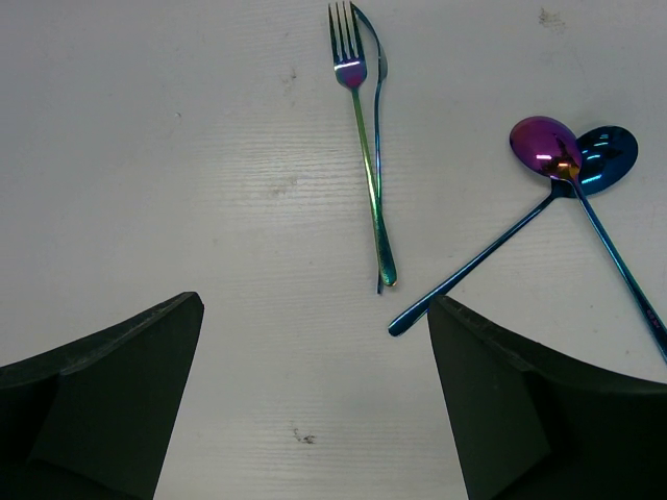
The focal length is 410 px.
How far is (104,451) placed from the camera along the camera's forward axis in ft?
0.29

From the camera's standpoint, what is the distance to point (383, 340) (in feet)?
0.98

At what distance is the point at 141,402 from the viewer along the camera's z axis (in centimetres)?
10.4

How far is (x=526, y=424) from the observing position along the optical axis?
0.08 meters

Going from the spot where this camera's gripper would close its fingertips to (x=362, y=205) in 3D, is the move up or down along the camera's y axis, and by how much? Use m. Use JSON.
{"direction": "up", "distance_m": 0.055}

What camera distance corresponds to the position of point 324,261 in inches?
11.98

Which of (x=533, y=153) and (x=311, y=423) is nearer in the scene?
(x=533, y=153)

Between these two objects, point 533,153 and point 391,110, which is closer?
point 533,153

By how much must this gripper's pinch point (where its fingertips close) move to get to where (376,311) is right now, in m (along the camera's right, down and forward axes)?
(0.040, 0.024, 0.149)

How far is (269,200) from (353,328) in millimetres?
115

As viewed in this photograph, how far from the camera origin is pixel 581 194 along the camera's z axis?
276 millimetres

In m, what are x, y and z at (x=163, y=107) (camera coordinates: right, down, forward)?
(-0.133, -0.119, 0.323)

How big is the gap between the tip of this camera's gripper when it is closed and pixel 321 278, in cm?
15.5

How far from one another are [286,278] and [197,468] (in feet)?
0.53

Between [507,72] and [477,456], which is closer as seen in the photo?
[477,456]

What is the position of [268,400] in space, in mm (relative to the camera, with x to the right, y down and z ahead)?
(-46, 108, 305)

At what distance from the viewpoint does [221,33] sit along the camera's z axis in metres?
0.32

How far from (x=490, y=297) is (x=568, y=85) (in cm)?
16.4

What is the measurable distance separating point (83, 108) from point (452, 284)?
0.33 metres

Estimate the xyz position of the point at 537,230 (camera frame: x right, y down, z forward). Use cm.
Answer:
(14.8, -1.8, 28.9)

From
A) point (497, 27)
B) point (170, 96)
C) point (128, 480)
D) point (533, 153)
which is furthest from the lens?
point (170, 96)

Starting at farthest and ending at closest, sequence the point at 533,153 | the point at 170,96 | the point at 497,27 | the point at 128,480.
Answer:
the point at 170,96
the point at 497,27
the point at 533,153
the point at 128,480

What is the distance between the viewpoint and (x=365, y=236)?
302 millimetres

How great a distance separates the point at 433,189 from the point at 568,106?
114mm

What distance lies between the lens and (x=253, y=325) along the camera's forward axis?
308mm

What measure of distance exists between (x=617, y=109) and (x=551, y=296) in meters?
0.14

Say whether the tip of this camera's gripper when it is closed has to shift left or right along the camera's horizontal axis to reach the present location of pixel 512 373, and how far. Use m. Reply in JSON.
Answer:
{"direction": "right", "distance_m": 0.043}
